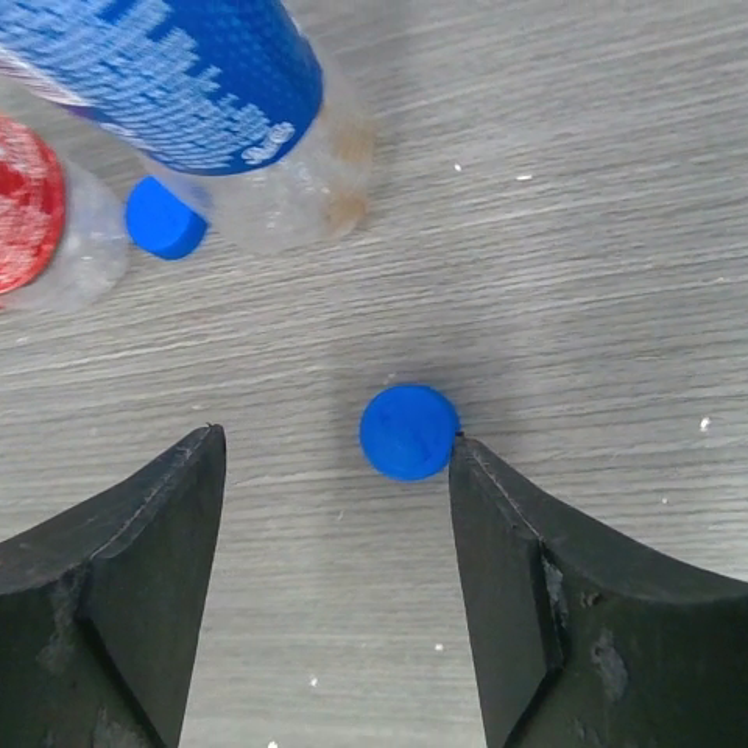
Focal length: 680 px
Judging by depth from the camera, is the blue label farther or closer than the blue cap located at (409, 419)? Closer
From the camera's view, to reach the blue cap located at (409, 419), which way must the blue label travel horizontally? Right
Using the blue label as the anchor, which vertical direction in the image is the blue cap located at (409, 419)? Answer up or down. Down
